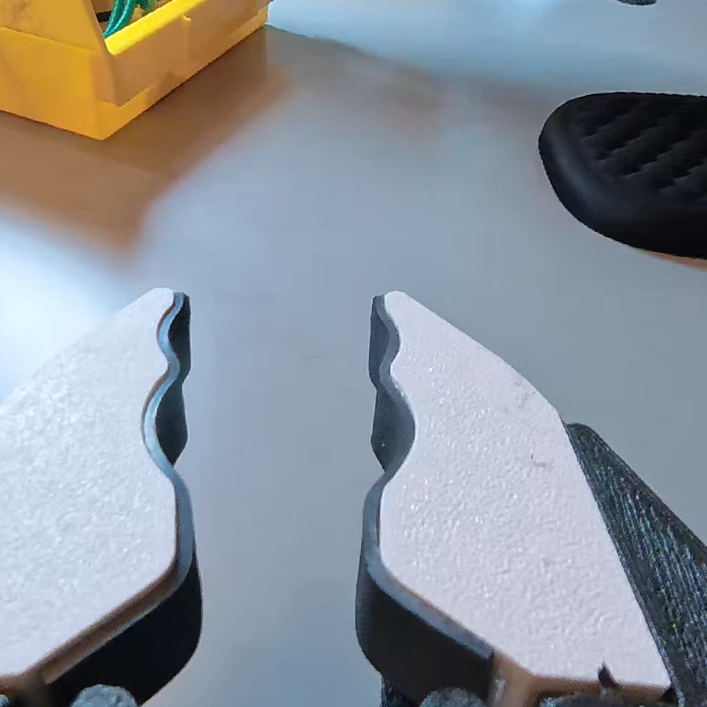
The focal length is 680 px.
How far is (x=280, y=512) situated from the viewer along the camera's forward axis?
7.97 inches

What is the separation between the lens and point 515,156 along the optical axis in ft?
1.197

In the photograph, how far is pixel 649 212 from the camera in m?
0.309

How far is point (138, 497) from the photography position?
79 millimetres

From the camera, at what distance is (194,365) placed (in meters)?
0.238

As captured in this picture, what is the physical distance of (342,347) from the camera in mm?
254
